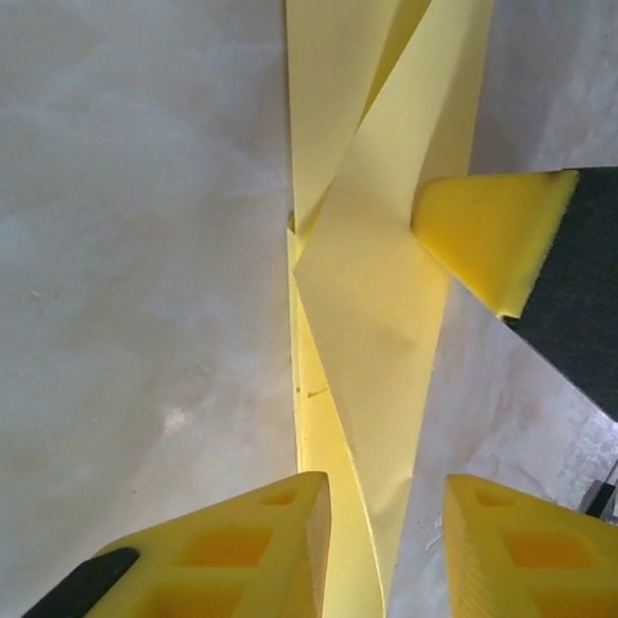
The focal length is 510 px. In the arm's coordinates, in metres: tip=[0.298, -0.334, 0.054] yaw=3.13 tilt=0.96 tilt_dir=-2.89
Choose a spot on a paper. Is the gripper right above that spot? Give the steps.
Paper: at (370, 290)
Where the gripper would land: (251, 438)
Error right in the image ~ 0.039 m
Error up in the image ~ 0.029 m
Image right, in the arm's axes = (cos(yaw), sin(yaw)) = (cos(3.13), sin(3.13)) = (-1.000, 0.012)
Image up, in the arm's axes = (-sin(yaw), cos(yaw)) = (-0.012, -1.000)
Move = error right * image right + error up * image up = 0.039 * (-1.000, 0.012) + 0.029 * (-0.012, -1.000) = (-0.039, -0.029) m
Target = tip + move = (0.298, -0.334) + (-0.039, -0.029) = (0.259, -0.363) m
Length of the move = sqrt((-0.039)**2 + (-0.029)**2) = 0.049 m
Lined up (within 0.02 m)? 0.049 >= 0.02, so no
